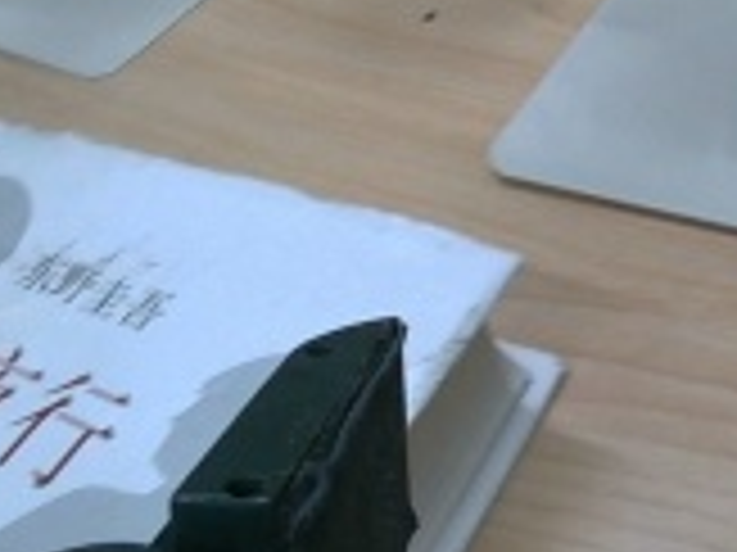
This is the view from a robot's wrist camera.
the camera and the spot at pixel x=169, y=70 more than 10 centimeters apart? Answer yes or no. Yes
Who's closer to the camera, the spot at pixel x=92, y=174 or the spot at pixel x=567, y=499? Reply in plain English. From the camera's viewpoint, the closer of the spot at pixel x=92, y=174 and the spot at pixel x=567, y=499 is the spot at pixel x=567, y=499.
depth of the spot at pixel x=454, y=414
Reply in plain English. The spot at pixel x=454, y=414 appears at a camera distance of 18.5 centimeters.
The spot at pixel x=409, y=300 or the spot at pixel x=594, y=364: which one is farther away from the camera? Reply in plain English. Of the spot at pixel x=409, y=300 and the spot at pixel x=594, y=364, the one farther from the camera is the spot at pixel x=594, y=364.
Say the depth of the spot at pixel x=101, y=445. Reply in plain English. The distance between the lens and the spot at pixel x=101, y=445 is 16.5 centimeters.
From the spot at pixel x=409, y=300, how far is the spot at pixel x=454, y=414? Reply in plain English. The 3D distance between the spot at pixel x=409, y=300 and the spot at pixel x=454, y=414 comes to 3.2 centimeters.
How far is the spot at pixel x=594, y=364 away from the spot at pixel x=169, y=70? Reply in plain English. Between the spot at pixel x=594, y=364 and the spot at pixel x=169, y=70, the distance is 18.4 centimeters.
